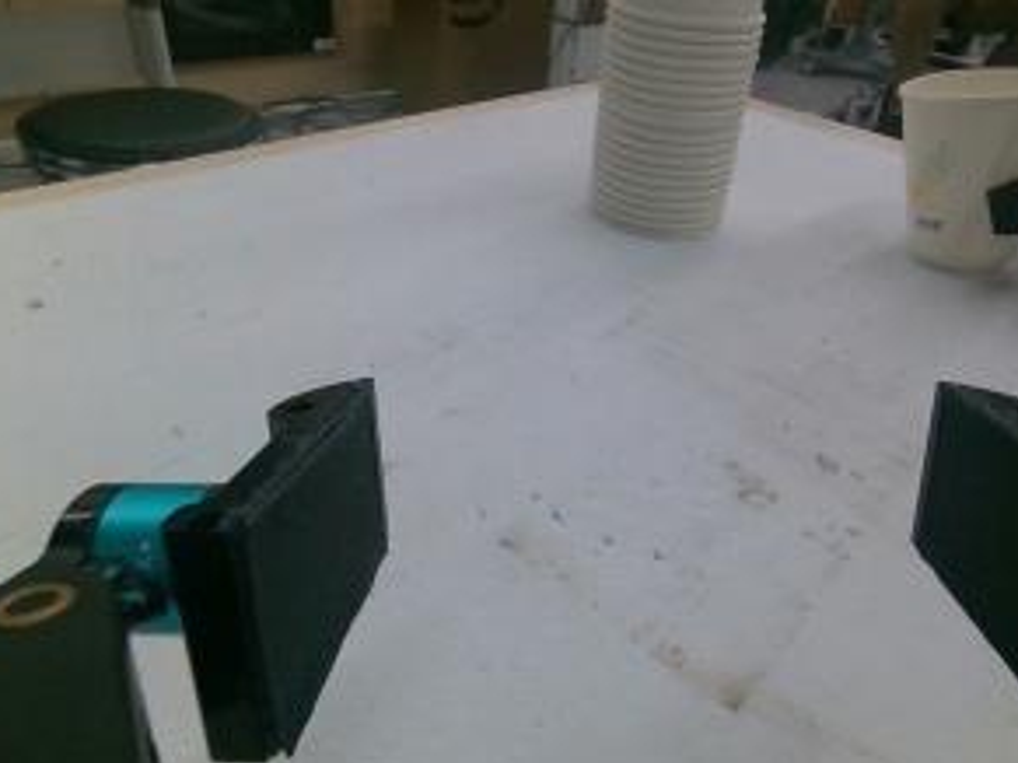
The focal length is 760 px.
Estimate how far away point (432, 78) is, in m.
2.505
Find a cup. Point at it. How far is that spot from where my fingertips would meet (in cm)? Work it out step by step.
Where the fingertips would meet: at (649, 470), depth: about 11.4 cm
Cup: at (984, 113), depth: about 34.1 cm
Ahead = object depth - fingertip depth = 34.1 - 11.4 = 22.7 cm
Right of the fingertips: about 17.1 cm
Down from the fingertips: about -14.6 cm
Straight-line distance = sqrt(ahead^2 + right^2 + down^2) = sqrt(22.7^2 + 17.1^2 + (-14.6)^2) = 32.0 cm
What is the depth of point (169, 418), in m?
0.230
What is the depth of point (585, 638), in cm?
18.0
